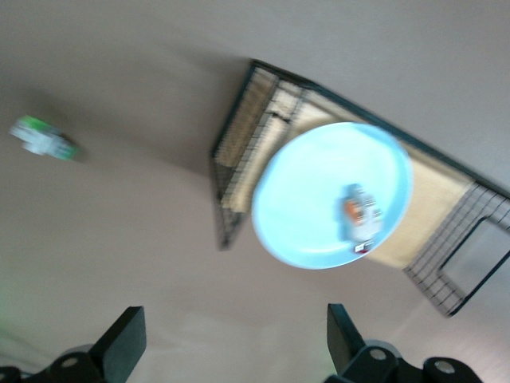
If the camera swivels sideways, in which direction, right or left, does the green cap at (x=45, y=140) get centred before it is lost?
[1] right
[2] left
[2]
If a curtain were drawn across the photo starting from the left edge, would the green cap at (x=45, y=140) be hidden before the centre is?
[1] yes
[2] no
[1]
